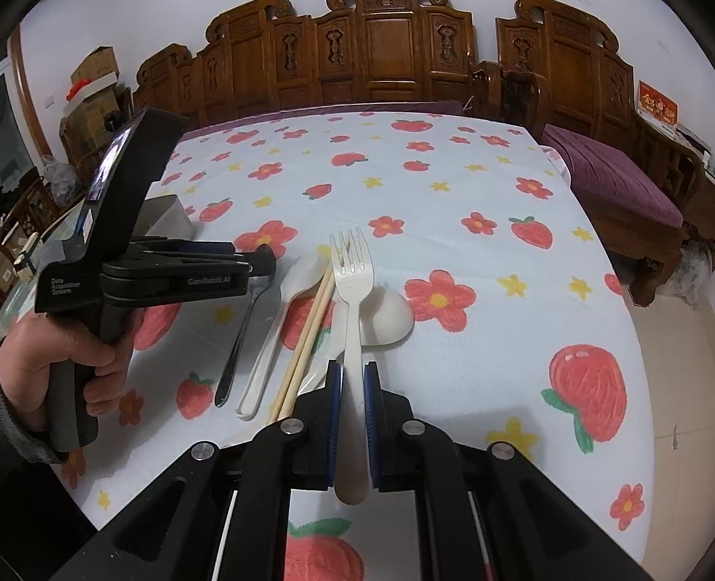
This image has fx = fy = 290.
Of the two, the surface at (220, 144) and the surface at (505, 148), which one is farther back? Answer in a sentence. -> The surface at (220, 144) is further away.
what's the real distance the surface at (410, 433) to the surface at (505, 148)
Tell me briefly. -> Estimated: 49.7 centimeters.
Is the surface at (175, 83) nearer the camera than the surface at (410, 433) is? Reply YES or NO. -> NO
